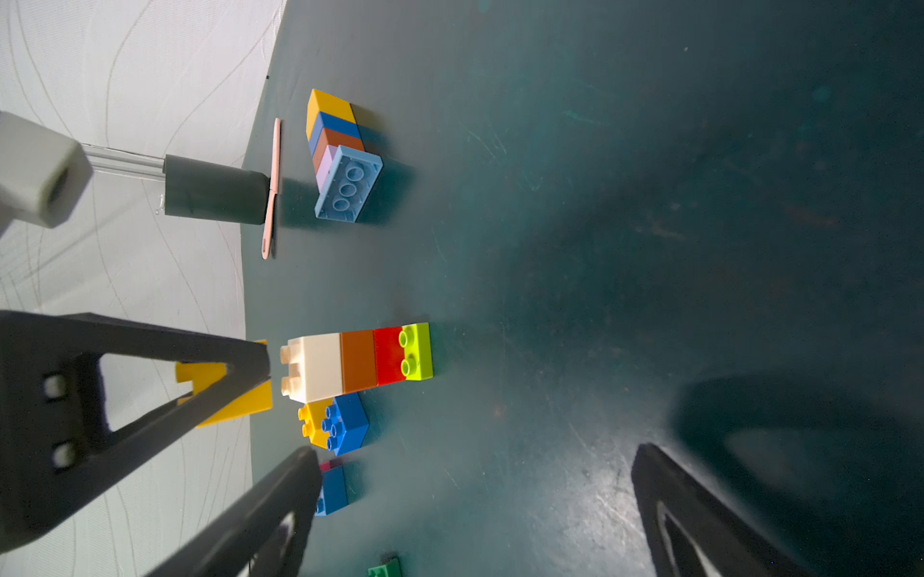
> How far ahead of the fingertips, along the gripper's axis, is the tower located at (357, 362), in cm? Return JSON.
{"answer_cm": 8.4}
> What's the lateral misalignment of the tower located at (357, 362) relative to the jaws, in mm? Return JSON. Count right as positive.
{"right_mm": -64}
